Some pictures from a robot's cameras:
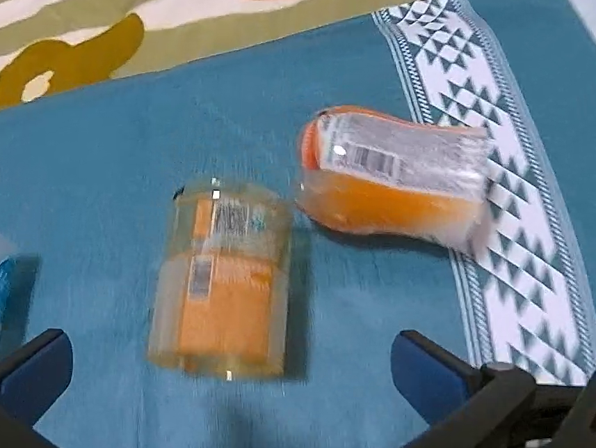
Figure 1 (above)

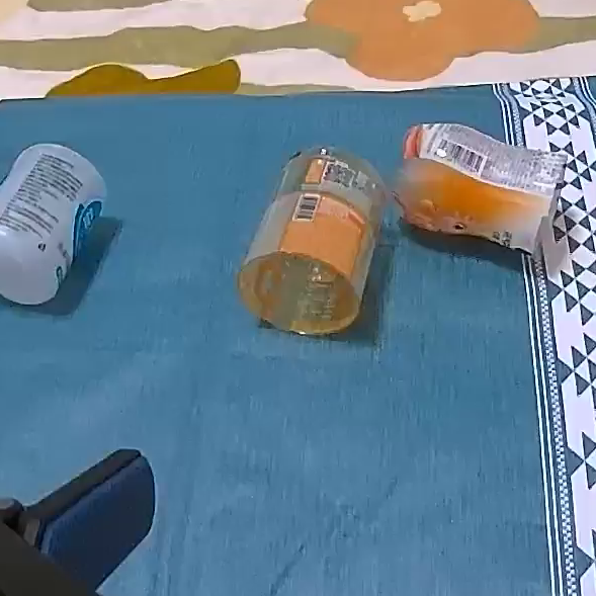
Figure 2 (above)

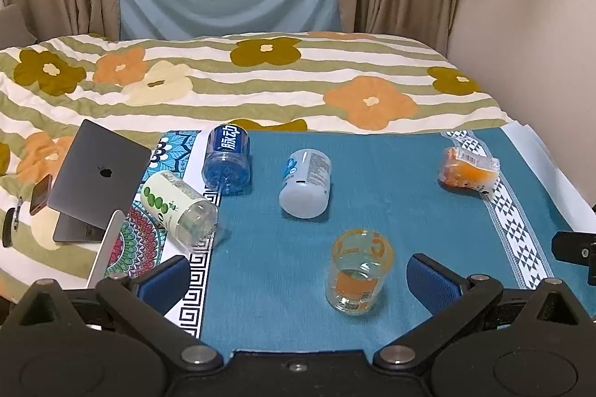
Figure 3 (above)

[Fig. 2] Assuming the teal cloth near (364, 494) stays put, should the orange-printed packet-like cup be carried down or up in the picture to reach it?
down
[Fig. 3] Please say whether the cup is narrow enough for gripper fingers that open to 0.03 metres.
no
